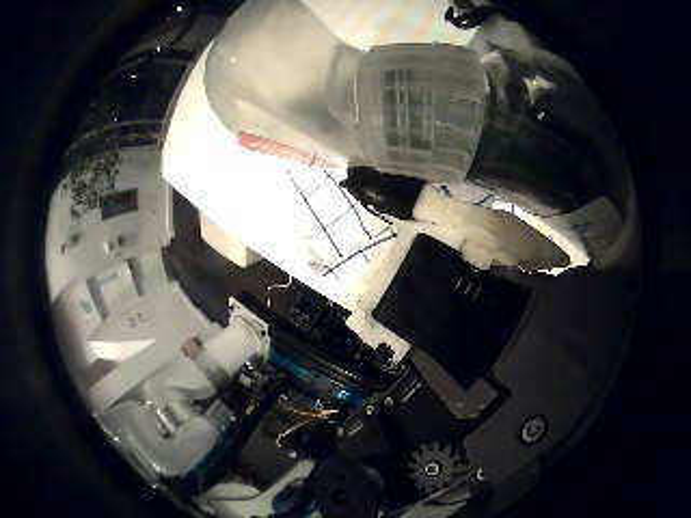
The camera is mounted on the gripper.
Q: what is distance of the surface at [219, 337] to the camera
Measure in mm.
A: 304
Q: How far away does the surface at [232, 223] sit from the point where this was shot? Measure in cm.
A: 38.8
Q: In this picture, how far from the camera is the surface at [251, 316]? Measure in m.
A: 0.353
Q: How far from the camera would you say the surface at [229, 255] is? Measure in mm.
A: 978
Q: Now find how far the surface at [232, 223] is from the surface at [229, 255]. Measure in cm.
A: 74.8
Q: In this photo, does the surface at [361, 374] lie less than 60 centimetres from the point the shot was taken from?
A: Yes
